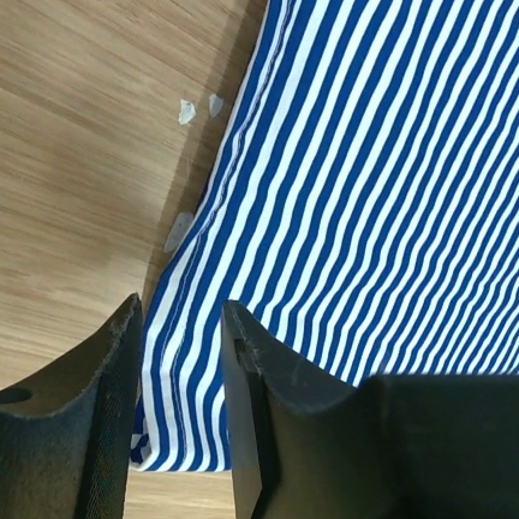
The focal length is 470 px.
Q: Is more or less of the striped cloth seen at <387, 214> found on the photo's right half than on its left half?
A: more
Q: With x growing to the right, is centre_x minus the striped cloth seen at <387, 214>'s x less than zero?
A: yes
